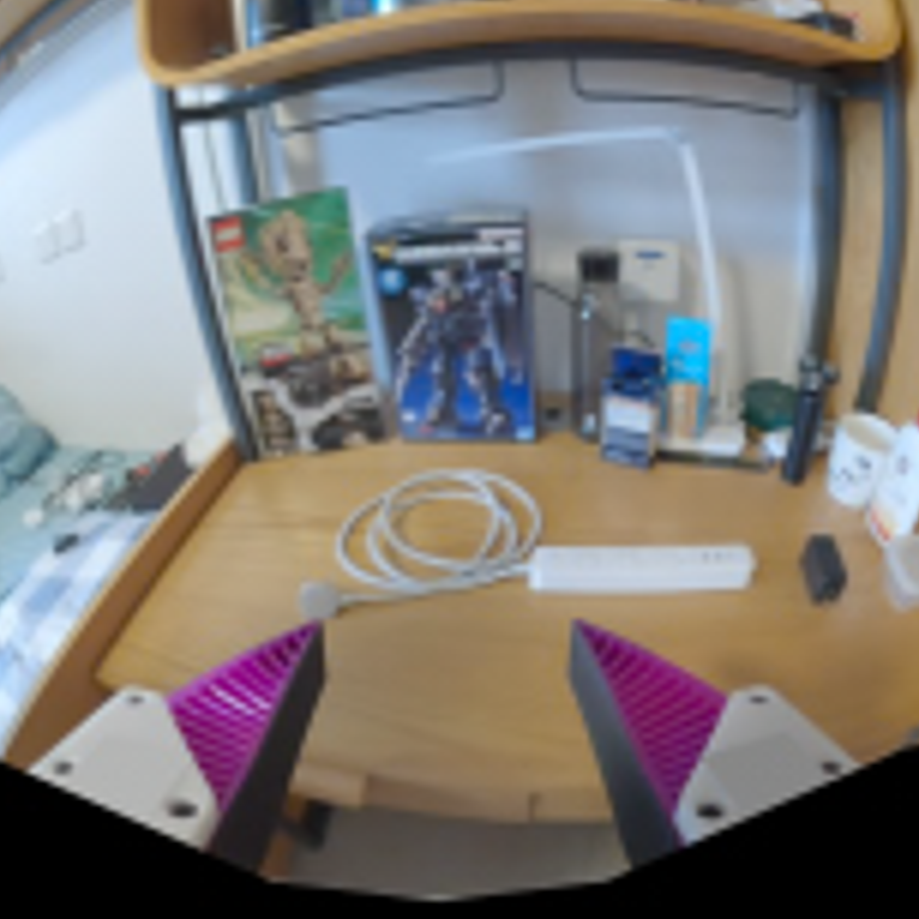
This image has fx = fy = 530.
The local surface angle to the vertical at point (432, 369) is 1 deg.
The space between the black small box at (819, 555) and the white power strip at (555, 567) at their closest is 5.7 cm.
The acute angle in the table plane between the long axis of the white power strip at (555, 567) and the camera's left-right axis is 9 deg.
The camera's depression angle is 35 deg.
